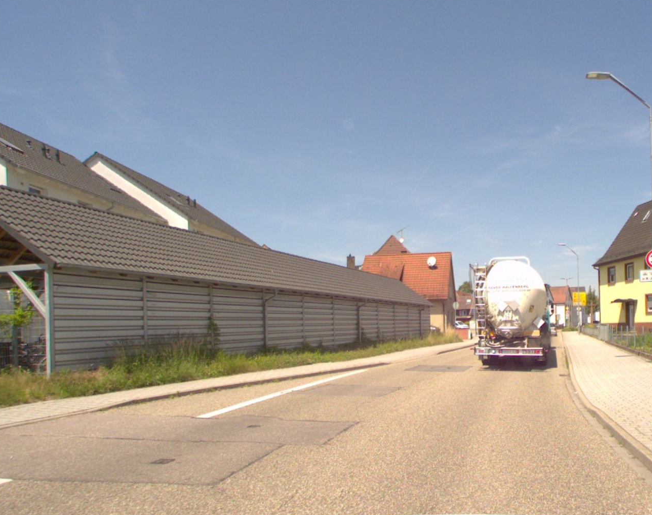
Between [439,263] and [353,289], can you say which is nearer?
[353,289]

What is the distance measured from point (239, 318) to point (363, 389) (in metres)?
7.13

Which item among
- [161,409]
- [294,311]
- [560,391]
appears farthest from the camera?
[294,311]

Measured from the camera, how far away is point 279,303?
20.1 meters

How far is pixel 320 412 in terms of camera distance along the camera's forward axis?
9066mm

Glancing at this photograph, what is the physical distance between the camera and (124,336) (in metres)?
13.9

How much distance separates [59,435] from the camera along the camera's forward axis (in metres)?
7.98

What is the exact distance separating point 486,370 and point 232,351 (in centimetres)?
857

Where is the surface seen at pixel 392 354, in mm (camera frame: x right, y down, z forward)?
(3526, 4956, 25687)

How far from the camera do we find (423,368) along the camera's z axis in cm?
1735

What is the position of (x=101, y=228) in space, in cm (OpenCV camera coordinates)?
(-598, -68, 1608)

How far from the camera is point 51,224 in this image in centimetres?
1446

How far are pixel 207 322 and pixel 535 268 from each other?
1052 centimetres

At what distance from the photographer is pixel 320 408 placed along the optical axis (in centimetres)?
944

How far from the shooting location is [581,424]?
6883 millimetres

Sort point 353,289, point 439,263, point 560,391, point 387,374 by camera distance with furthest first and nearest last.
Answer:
point 439,263 > point 353,289 > point 387,374 > point 560,391

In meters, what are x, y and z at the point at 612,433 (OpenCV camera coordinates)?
(3.99, 2.40, 6.07)

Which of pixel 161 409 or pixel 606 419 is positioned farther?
pixel 161 409

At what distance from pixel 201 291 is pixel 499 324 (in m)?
9.38

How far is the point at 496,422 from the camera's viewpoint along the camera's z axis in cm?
727

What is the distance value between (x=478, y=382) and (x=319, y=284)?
11851 mm

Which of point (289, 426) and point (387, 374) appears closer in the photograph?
point (289, 426)

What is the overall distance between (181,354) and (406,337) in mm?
20614
